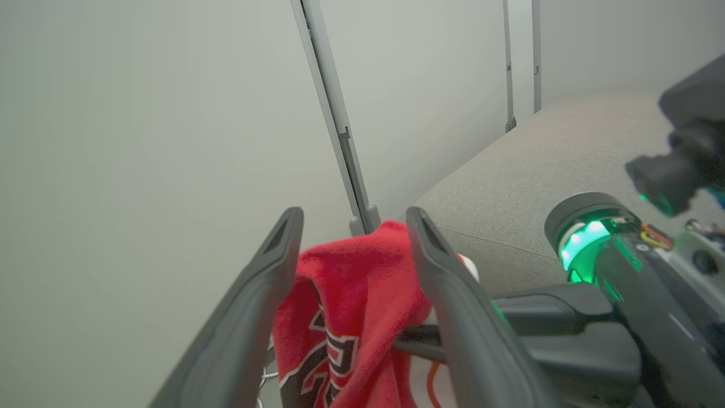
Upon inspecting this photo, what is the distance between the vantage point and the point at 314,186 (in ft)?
2.384

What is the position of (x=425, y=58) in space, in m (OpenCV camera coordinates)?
(0.210, -0.463, 0.930)

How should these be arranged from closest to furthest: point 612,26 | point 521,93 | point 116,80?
point 116,80, point 612,26, point 521,93

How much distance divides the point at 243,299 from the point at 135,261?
578 mm

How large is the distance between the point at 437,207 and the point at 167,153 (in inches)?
20.68

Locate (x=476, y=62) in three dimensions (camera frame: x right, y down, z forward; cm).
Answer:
(47.2, -55.9, 114.6)

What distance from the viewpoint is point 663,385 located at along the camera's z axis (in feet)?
0.241

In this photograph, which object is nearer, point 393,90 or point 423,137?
point 393,90

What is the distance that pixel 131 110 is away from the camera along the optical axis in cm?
45.4

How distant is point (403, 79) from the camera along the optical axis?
88.2 centimetres

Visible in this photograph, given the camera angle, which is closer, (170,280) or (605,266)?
(605,266)

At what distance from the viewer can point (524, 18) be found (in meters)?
1.159

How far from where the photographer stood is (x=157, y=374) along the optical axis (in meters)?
0.536

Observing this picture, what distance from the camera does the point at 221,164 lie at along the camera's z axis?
0.565 m

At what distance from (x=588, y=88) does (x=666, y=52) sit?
0.257 metres

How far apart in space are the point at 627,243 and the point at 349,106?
718 millimetres

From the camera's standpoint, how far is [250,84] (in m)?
0.580

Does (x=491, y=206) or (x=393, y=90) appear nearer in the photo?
(x=491, y=206)

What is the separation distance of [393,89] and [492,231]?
0.574 metres

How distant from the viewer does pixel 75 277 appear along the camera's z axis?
1.420ft

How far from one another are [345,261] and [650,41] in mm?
1364

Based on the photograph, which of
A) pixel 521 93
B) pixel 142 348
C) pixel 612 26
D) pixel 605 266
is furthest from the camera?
pixel 521 93

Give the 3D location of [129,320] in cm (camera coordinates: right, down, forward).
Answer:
(-43.4, 23.2, 49.2)
